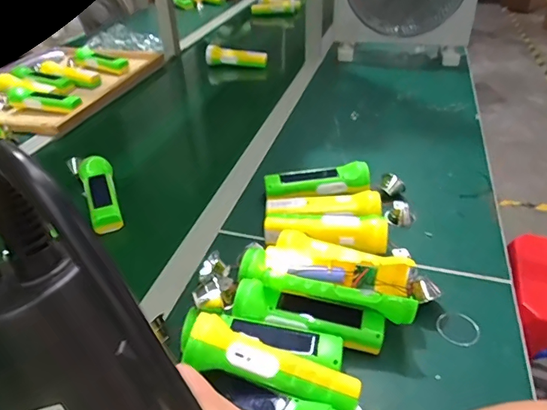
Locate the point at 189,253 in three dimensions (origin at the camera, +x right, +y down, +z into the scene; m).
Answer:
(-0.117, 0.068, 0.633)

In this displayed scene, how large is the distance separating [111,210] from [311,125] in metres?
0.467

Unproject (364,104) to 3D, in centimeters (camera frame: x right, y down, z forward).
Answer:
(21.3, -23.7, 107.1)

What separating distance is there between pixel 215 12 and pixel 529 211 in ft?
5.299

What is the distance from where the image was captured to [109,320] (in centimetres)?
13.7

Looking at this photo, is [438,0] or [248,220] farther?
[438,0]

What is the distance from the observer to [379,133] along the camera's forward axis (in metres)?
0.919

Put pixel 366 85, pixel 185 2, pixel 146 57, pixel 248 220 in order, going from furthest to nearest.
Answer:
1. pixel 185 2
2. pixel 146 57
3. pixel 366 85
4. pixel 248 220

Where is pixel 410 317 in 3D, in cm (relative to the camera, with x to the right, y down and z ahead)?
(14.4, 11.7, 47.6)

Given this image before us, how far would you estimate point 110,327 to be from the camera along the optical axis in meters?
0.137

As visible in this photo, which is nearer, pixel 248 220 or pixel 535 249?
pixel 248 220

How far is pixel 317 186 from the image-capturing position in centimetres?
71.0

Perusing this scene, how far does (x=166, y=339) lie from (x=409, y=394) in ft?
0.839

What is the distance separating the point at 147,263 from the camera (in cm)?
167.9

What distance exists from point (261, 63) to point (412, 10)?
0.462m

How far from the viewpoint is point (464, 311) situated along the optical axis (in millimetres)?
528

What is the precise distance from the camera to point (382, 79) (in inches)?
49.45

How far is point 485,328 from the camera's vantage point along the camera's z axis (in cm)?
51.3

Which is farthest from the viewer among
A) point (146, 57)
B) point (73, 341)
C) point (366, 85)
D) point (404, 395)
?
point (146, 57)

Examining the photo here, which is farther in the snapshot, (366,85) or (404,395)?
(366,85)

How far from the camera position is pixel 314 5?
1.262 m

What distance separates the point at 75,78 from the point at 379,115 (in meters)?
0.767

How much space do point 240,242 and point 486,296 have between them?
0.324m
